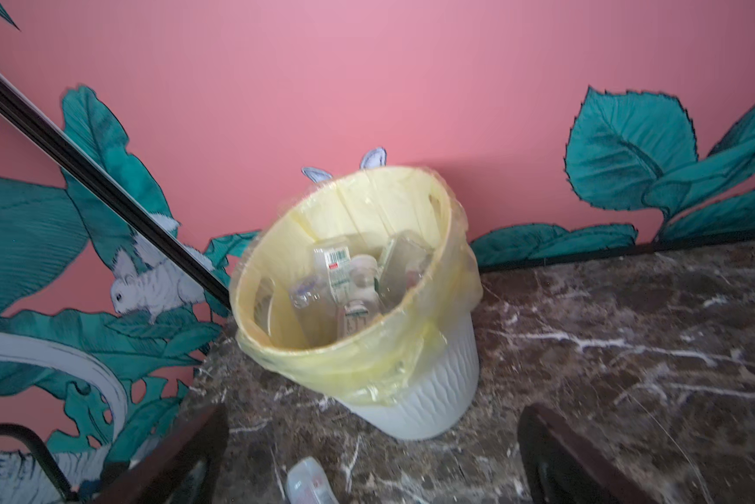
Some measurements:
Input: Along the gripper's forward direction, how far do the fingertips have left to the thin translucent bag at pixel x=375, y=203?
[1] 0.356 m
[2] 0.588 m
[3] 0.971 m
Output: [1] 0.356 m
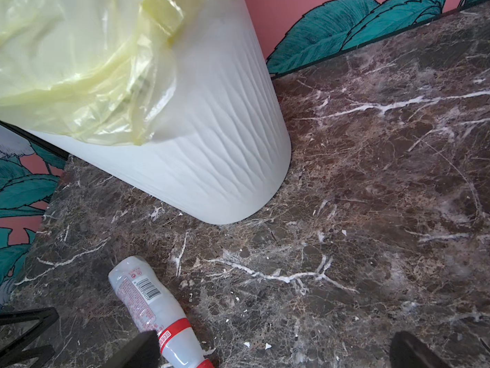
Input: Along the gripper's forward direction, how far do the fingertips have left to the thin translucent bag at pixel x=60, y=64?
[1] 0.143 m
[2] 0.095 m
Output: [2] 0.095 m
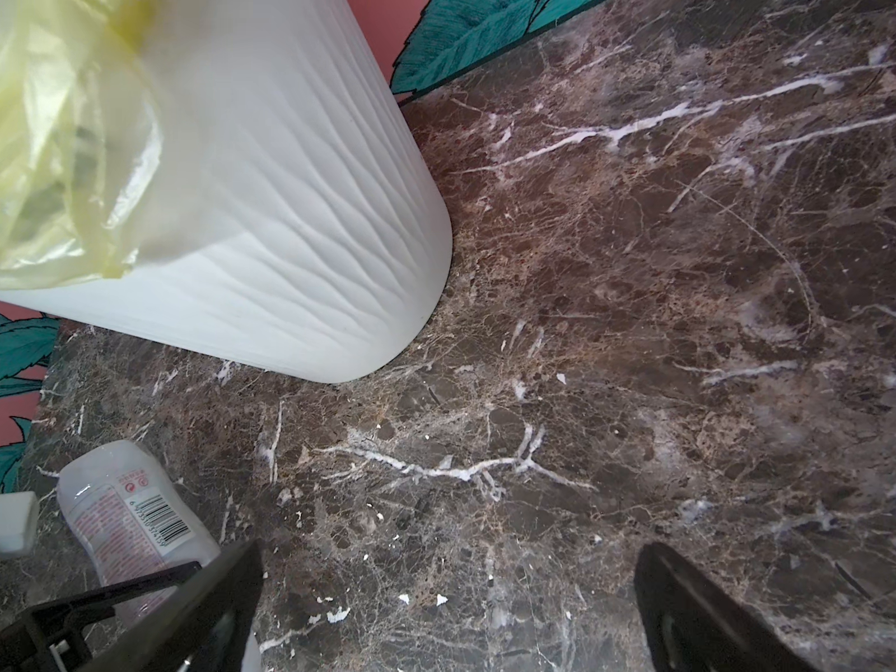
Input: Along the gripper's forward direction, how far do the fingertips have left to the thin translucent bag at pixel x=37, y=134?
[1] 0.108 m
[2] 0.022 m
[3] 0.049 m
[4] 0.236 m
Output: [3] 0.049 m
